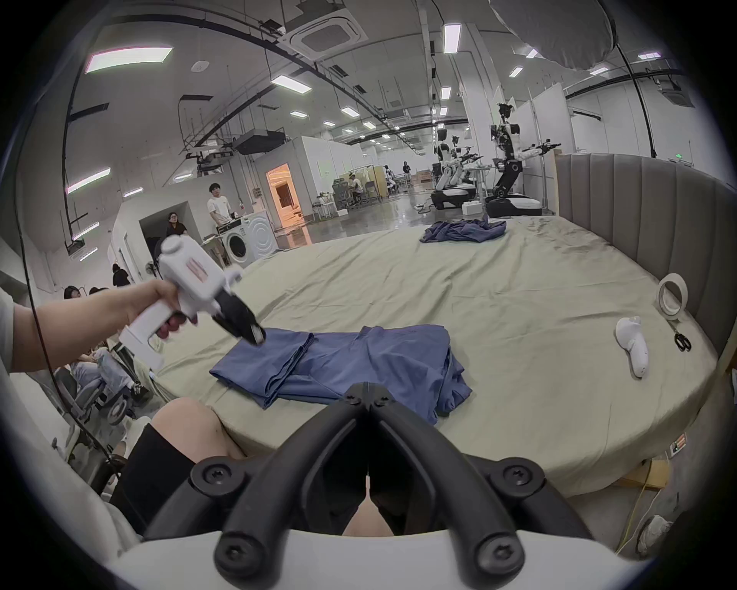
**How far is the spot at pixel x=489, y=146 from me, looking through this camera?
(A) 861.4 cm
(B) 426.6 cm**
B

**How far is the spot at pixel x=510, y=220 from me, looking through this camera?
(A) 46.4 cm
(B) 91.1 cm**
B

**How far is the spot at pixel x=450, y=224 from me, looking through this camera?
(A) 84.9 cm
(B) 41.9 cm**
A

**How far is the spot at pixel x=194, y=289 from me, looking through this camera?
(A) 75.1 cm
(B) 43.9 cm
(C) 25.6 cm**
C

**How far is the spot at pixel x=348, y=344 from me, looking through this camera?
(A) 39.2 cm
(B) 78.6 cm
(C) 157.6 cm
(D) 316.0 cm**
A

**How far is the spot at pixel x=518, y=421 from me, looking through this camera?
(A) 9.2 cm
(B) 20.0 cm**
B

